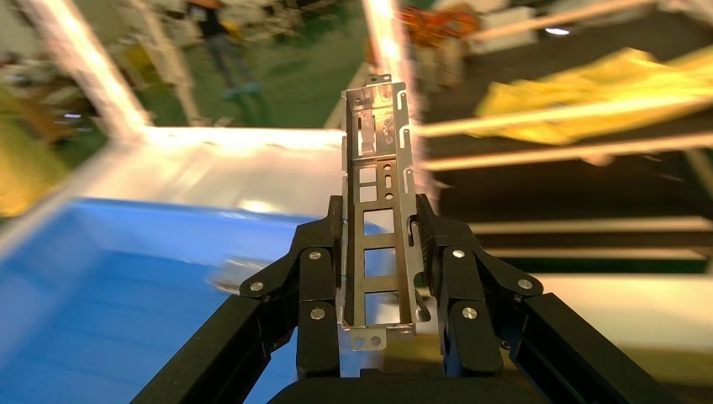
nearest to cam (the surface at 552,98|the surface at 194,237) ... The surface at 194,237.
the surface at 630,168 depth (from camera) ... 128.3 cm.
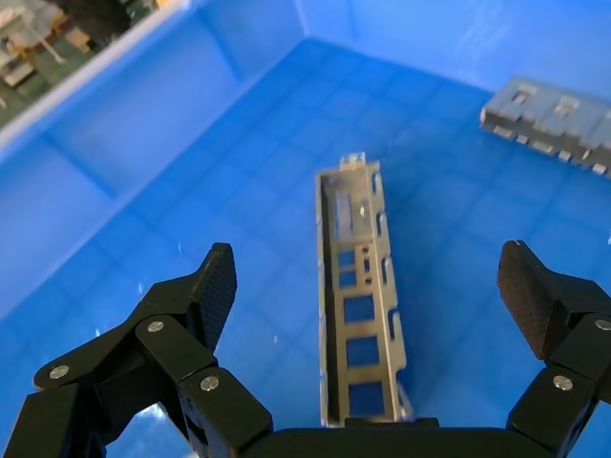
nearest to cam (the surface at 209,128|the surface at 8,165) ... The surface at 8,165.
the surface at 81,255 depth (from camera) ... 29.0 cm.
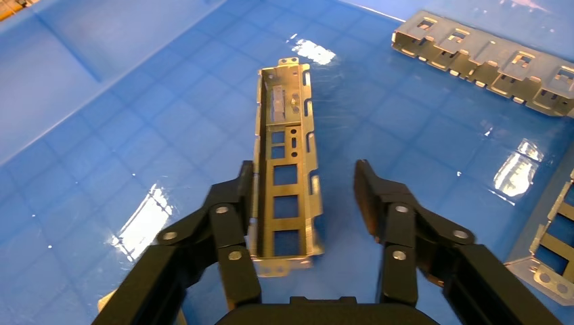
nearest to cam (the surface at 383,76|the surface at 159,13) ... The surface at 383,76.
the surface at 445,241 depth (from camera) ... 10.3 cm.
